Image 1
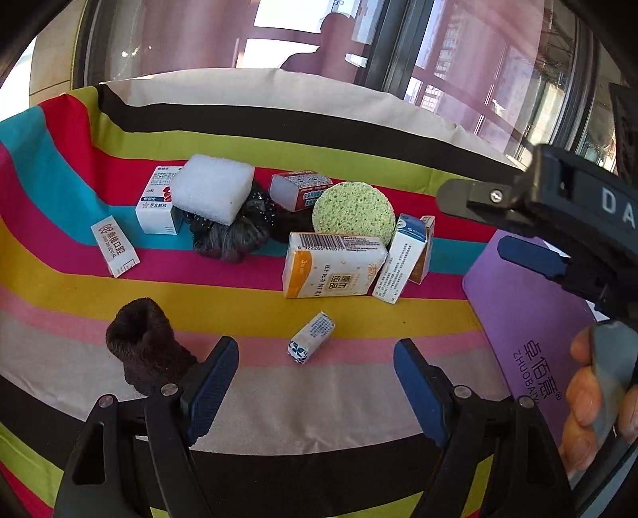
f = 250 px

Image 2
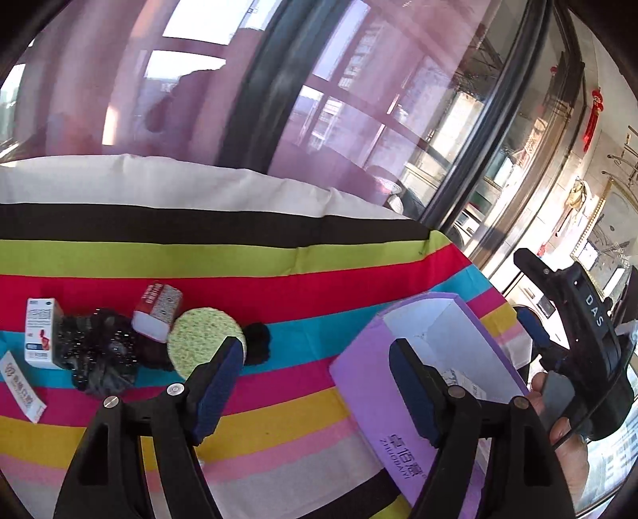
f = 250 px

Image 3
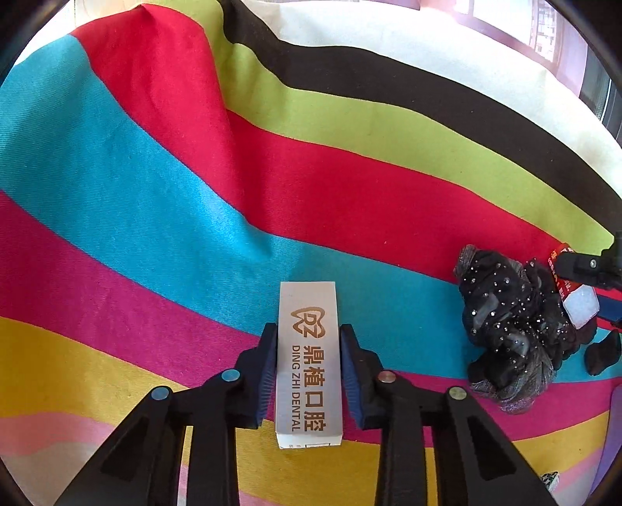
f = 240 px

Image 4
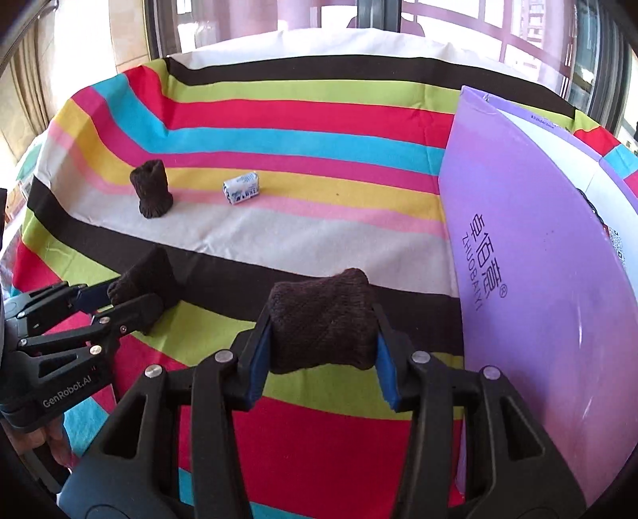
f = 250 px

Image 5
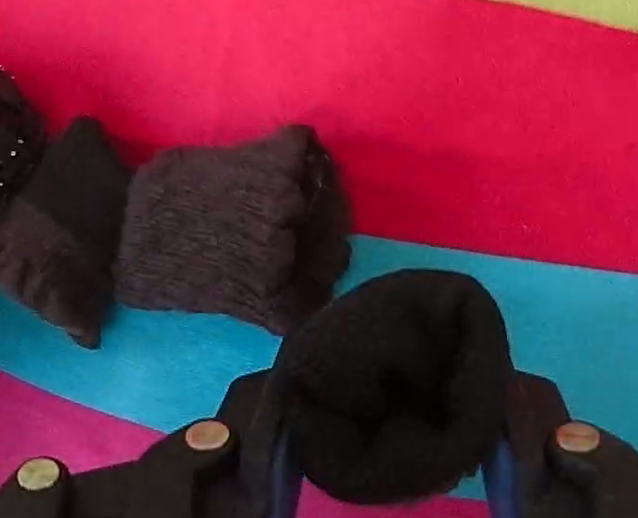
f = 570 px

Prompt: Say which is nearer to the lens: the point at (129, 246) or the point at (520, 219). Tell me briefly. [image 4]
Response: Should be the point at (520, 219).

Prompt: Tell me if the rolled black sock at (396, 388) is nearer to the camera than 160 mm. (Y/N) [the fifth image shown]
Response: Y

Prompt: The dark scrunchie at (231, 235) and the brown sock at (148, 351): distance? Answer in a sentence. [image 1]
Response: My estimate is 115 mm.

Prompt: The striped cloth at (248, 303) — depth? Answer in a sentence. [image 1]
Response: The depth is 181 mm.

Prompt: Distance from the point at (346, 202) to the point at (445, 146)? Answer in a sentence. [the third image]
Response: The distance is about 85 mm.

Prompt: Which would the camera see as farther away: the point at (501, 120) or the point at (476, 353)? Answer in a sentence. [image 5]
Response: That's the point at (501, 120).

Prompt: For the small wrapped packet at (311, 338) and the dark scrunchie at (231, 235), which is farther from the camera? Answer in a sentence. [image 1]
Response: The dark scrunchie is farther.

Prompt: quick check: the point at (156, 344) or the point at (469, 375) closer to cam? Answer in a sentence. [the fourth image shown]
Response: The point at (469, 375) is nearer the lens.

